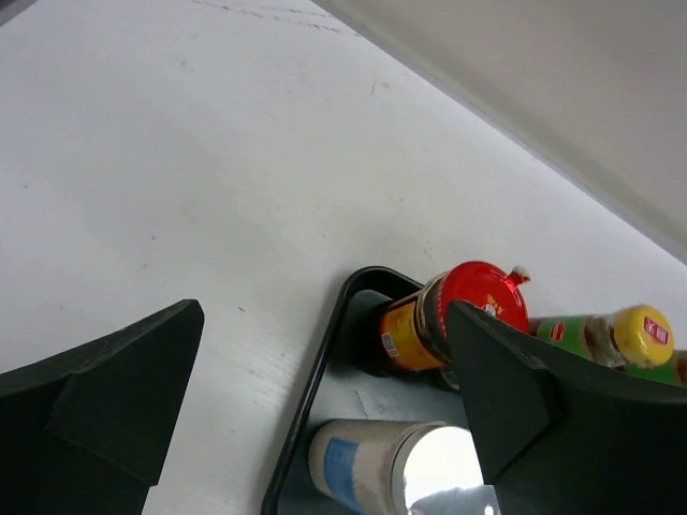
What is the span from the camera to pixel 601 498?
0.067m

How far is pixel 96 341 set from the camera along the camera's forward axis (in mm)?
104

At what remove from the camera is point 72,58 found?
35.8cm

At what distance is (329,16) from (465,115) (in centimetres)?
19.9

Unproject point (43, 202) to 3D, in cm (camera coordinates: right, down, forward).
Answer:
(-22.2, -4.7, 31.5)

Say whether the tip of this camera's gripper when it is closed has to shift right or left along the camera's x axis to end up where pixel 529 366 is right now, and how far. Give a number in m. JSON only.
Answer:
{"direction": "right", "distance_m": 0.045}

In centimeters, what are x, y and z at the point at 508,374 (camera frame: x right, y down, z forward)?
(4.0, 2.6, 9.7)

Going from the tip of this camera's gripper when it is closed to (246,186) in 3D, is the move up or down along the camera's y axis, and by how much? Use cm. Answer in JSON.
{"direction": "up", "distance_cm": 8.7}

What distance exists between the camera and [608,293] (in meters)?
0.502

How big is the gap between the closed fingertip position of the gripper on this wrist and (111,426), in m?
0.076

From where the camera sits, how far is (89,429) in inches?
3.33

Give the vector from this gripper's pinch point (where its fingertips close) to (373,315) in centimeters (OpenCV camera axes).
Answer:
(3.7, 2.9, 21.4)

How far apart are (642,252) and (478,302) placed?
0.435 m

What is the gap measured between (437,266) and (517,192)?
16.5 centimetres

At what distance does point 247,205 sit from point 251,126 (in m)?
0.084

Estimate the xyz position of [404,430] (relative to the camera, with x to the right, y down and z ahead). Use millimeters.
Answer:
(37, 90, 224)

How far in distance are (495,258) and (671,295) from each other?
28.6cm

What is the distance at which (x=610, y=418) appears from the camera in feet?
0.197

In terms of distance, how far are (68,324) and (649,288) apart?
2.102 feet

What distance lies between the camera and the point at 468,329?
0.411ft

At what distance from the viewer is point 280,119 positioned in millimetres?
413

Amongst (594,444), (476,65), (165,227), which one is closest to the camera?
(594,444)

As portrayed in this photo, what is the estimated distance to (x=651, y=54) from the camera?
0.417 meters

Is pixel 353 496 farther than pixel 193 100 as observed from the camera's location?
No

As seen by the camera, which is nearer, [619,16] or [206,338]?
[206,338]

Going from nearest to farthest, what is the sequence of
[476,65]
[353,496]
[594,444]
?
[594,444], [353,496], [476,65]
